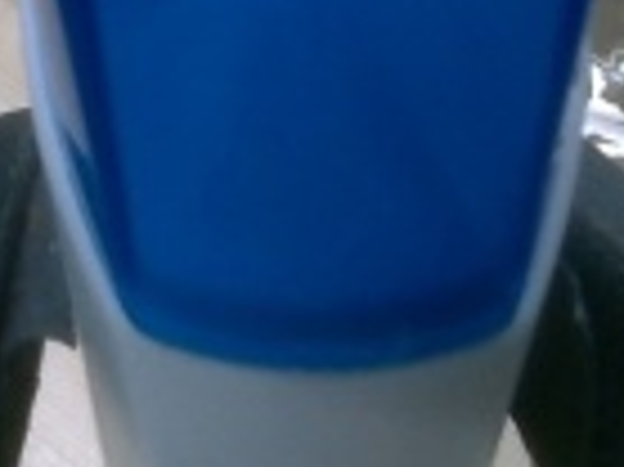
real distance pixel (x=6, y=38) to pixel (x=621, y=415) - 25.2 centimeters
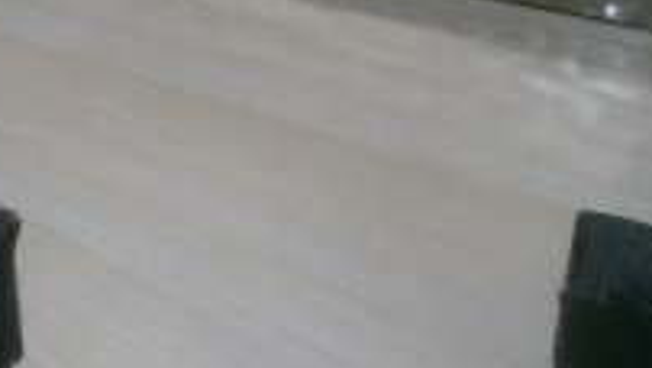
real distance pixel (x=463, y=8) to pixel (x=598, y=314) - 21.8 centimeters
